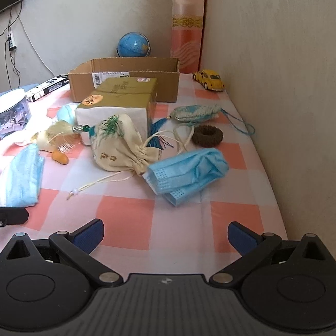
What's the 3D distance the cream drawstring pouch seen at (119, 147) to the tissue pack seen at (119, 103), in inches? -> 2.3 inches.
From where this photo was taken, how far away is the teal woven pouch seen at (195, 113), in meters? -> 0.290 meters.
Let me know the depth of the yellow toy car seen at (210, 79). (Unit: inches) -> 17.0 inches.
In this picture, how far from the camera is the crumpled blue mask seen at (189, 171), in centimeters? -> 18.2 centimeters.
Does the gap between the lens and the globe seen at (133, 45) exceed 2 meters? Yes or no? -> No.
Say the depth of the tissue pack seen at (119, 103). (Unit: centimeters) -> 22.3 centimeters.
